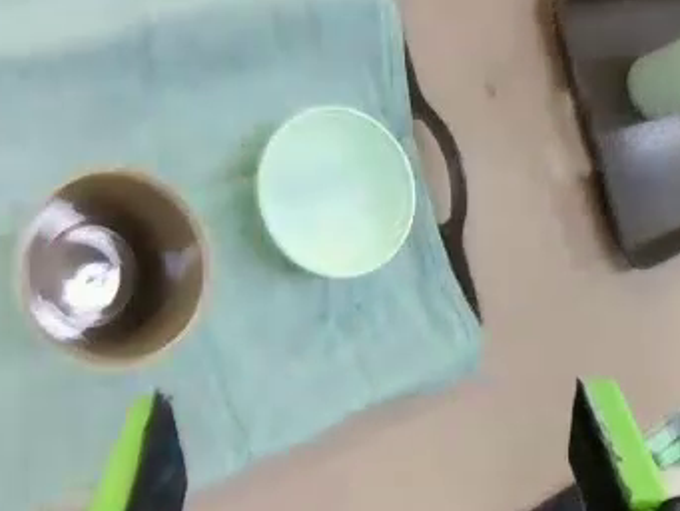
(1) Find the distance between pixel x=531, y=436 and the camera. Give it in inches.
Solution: 23.6 in
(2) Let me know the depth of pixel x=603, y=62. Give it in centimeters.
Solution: 66.7 cm
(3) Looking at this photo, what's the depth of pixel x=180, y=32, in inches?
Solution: 18.4 in
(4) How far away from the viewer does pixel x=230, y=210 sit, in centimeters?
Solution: 49.5 cm
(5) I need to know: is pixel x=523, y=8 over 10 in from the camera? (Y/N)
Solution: Y
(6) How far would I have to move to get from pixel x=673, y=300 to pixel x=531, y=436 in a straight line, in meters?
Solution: 0.226 m
